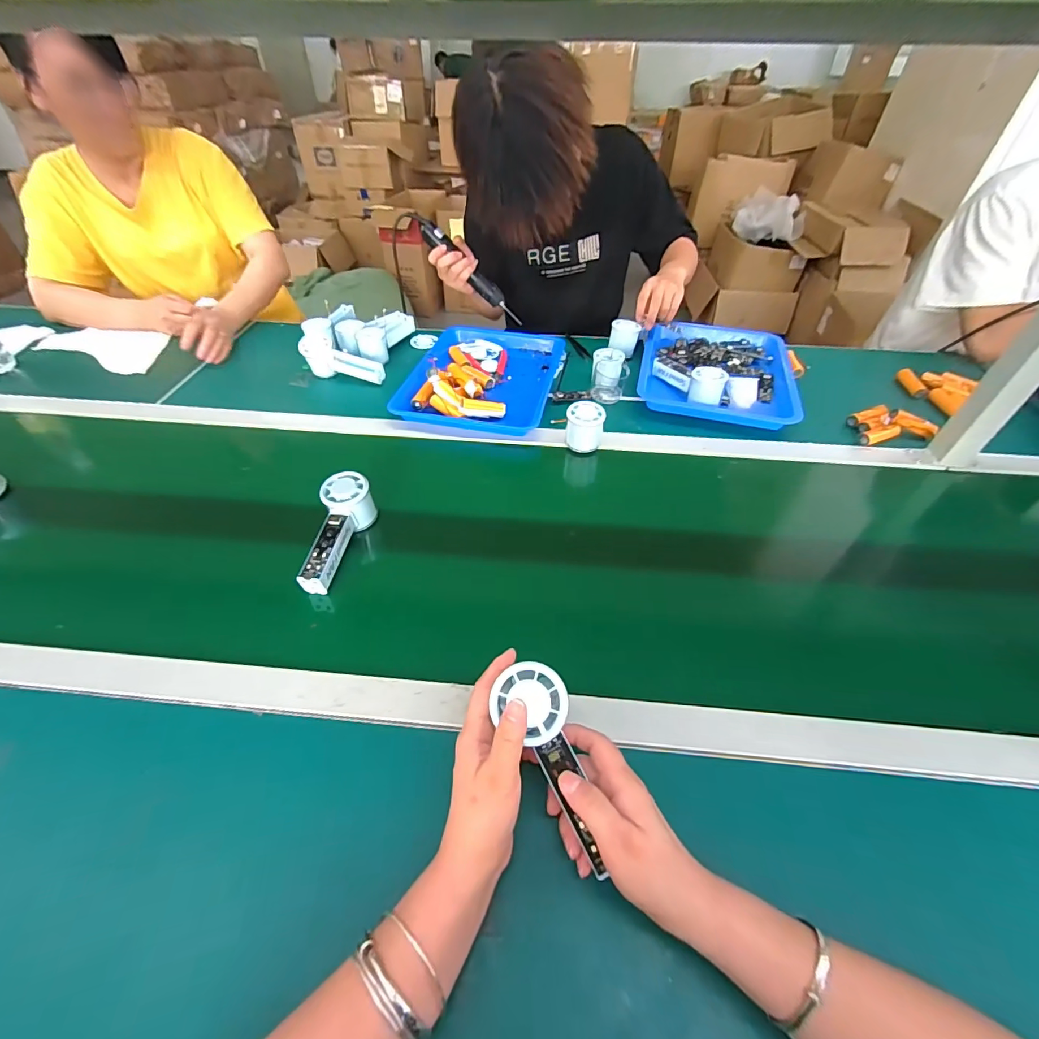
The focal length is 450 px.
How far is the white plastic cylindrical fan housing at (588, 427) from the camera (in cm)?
69.1
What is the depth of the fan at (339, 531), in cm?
54.5
